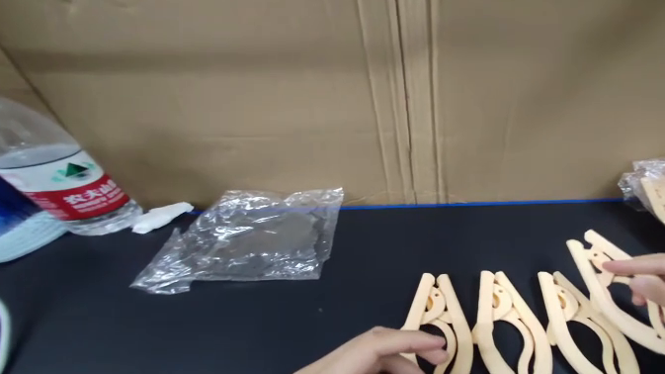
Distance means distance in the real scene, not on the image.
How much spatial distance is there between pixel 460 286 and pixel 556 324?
0.311 ft

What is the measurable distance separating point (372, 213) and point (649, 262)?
1.114 ft

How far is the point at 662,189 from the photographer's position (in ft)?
0.922

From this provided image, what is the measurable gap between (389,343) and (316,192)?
1.049 ft

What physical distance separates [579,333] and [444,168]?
273 mm

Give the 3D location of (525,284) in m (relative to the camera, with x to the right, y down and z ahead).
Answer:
(0.182, 0.130, 0.270)

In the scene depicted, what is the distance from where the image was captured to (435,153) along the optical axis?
0.382m

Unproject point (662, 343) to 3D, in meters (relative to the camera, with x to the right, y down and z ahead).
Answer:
(0.227, 0.154, 0.161)

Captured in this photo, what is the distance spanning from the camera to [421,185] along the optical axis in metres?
0.429

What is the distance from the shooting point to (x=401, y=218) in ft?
1.379

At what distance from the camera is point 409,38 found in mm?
309

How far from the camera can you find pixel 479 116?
1.083 ft

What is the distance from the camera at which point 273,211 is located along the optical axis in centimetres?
46.9

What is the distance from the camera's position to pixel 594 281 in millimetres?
216

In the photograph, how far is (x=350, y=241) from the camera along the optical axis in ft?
1.267

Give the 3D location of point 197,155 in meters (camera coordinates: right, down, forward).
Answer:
(-0.159, -0.055, 0.498)

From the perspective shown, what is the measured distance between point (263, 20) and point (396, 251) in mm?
338

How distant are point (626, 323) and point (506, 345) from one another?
9.9 cm
